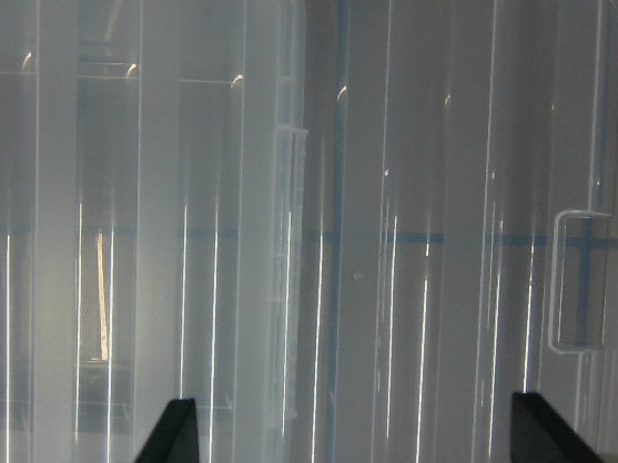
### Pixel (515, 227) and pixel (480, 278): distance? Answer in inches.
2.3

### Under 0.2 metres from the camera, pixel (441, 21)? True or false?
false

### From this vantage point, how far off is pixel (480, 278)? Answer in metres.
0.493

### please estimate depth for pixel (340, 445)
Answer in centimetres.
50.1

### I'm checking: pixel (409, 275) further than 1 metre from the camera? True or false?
false

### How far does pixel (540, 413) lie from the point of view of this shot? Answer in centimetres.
13.3

